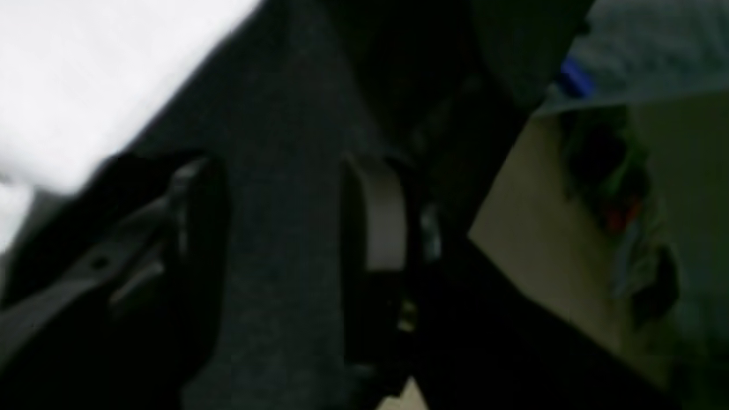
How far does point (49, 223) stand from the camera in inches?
4.72

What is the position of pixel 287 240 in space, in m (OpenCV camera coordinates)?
(-0.030, 0.013, 0.179)

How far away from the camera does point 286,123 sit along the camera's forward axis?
0.584ft

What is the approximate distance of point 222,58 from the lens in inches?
6.19

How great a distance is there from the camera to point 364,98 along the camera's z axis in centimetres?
20.8

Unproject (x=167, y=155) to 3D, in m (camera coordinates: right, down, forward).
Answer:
(-0.062, -0.016, 0.144)

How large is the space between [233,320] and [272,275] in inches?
0.88

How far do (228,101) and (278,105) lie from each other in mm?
21

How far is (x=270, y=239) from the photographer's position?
173mm

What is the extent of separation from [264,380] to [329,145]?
0.094 metres

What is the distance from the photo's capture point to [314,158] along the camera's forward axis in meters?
0.188

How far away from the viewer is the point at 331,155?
0.639 feet

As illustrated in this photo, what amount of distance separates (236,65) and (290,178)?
0.045m

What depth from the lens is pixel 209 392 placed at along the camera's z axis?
155 millimetres

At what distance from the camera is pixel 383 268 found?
0.088 metres

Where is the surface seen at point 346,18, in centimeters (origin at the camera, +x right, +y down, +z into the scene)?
(-0.8, -7.6, 19.9)
